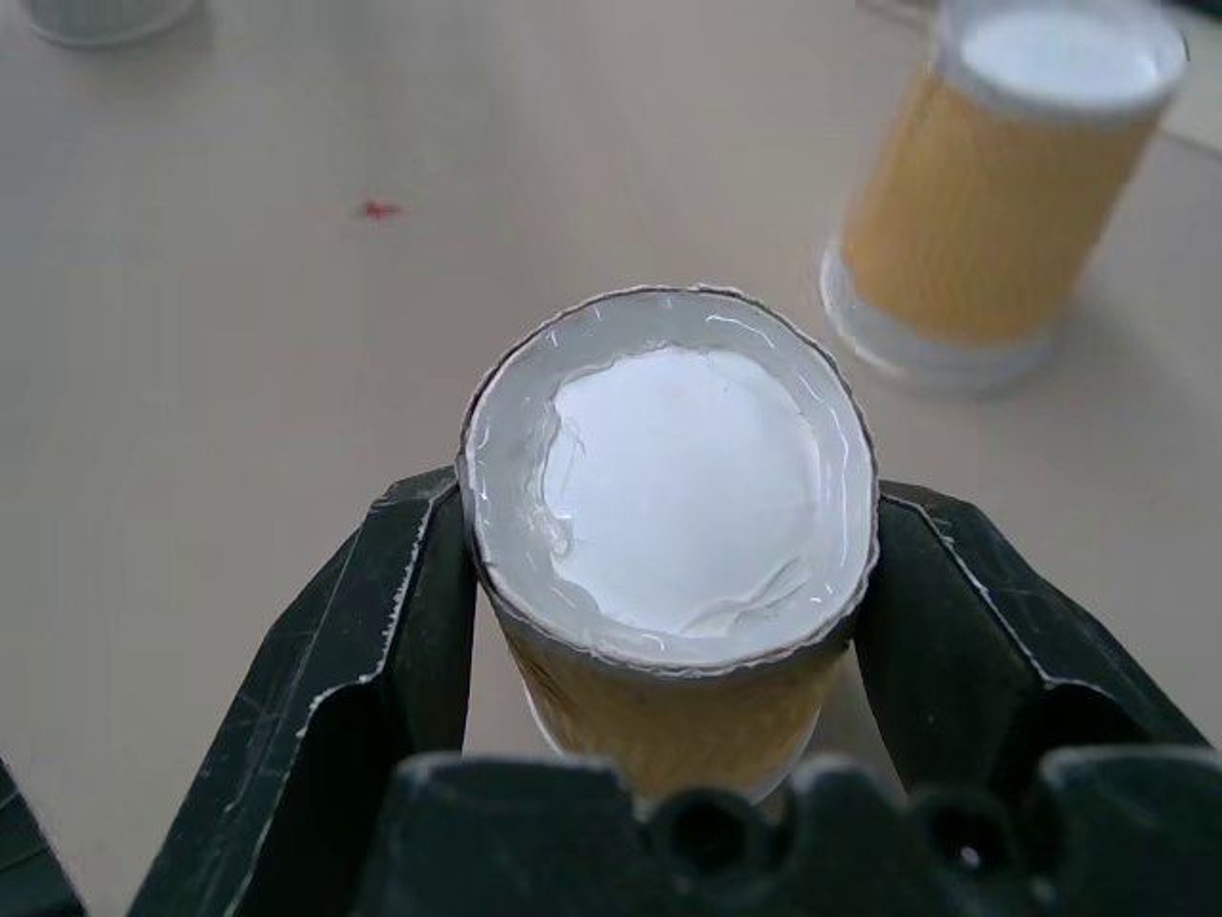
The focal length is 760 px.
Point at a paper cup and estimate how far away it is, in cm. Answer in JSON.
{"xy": [669, 476], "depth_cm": 9.3}
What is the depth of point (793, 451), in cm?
9.4
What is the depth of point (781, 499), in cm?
9.0
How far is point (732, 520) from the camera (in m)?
0.089
